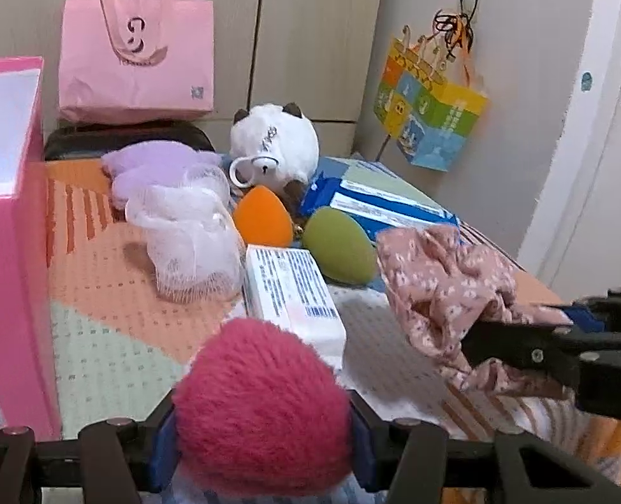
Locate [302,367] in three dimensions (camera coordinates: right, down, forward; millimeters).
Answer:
(-2, 35, 141)

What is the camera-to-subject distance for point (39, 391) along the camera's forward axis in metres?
0.136

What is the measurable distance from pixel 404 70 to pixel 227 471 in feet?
3.305

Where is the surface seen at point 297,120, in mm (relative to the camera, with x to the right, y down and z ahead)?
(-10, -113, 398)

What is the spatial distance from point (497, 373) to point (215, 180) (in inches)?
8.19

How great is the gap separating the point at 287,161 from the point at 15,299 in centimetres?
28.2

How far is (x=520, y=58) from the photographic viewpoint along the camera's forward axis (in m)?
0.810

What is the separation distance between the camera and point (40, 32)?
80.5 cm

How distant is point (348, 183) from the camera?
405 millimetres

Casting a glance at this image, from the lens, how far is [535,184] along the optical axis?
2.687ft

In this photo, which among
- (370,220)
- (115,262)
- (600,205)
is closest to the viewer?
(115,262)

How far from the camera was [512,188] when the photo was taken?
872 mm

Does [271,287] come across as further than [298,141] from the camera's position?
No

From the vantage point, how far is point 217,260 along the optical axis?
257 millimetres

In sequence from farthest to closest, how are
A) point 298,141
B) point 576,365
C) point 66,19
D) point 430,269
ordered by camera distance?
point 66,19
point 298,141
point 430,269
point 576,365

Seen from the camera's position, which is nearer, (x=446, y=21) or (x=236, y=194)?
(x=236, y=194)

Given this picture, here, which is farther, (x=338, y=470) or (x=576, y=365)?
(x=576, y=365)

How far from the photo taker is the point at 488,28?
873mm

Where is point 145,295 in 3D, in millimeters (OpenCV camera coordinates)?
(-92, 24, 256)

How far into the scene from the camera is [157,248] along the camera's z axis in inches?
9.63

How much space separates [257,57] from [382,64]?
13.76 inches

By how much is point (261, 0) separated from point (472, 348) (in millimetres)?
1061

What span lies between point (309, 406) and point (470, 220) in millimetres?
929
